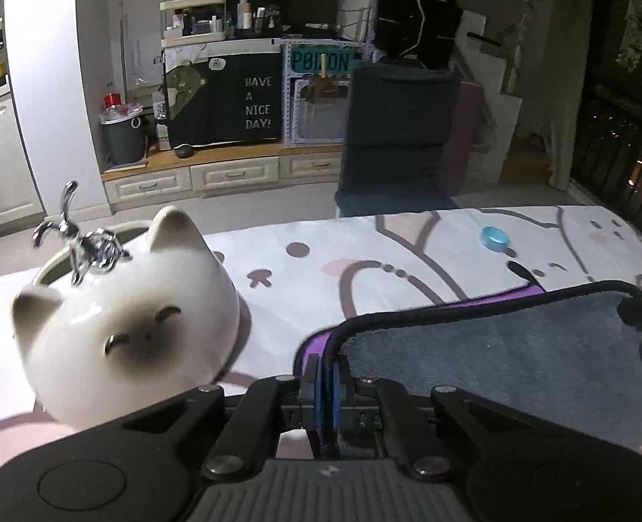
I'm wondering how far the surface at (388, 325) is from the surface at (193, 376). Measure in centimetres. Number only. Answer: 13.1
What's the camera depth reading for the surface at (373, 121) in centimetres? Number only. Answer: 95.6
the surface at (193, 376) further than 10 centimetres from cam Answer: Yes.
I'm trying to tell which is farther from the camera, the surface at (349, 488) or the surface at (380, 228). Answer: surface at (380, 228)
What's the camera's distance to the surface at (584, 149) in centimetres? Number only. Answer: 222.5
